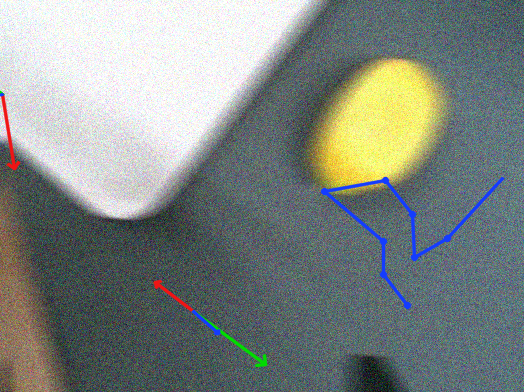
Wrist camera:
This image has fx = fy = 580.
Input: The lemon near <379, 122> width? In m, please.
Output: 0.055
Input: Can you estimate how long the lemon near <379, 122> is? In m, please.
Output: 0.084
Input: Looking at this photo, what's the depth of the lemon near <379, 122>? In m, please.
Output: 0.314
